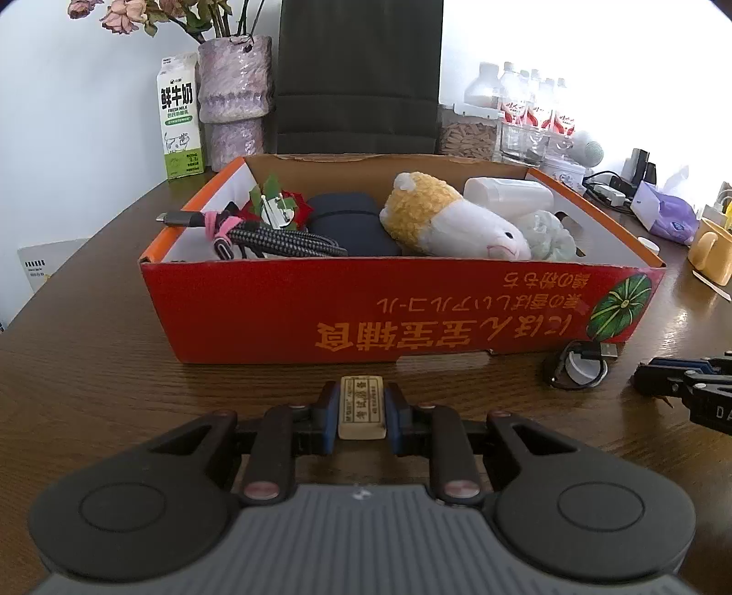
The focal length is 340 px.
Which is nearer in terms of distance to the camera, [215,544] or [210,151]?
[215,544]

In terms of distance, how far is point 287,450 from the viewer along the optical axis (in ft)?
0.241

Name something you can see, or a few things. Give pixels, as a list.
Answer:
- printed eraser (362, 408)

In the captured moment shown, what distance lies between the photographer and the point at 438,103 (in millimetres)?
461

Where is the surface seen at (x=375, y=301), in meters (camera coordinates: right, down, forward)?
(0.006, -0.002, 0.164)

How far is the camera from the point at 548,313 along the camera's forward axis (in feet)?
0.593

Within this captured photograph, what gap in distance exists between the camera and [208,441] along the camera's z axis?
75 millimetres

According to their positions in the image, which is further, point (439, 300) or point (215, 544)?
point (439, 300)

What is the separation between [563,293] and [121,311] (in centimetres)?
31.8

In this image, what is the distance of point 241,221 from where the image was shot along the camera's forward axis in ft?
0.564

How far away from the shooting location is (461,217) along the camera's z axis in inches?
9.18

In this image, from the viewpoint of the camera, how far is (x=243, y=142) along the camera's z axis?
1.660 feet

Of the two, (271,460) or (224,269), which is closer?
(271,460)

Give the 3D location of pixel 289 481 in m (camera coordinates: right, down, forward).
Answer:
(-0.015, 0.036, 0.063)

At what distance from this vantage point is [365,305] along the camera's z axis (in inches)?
6.50

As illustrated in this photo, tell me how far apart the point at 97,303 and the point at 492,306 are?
1.016 feet

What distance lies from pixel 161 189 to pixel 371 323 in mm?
507

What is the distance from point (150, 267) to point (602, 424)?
262 millimetres
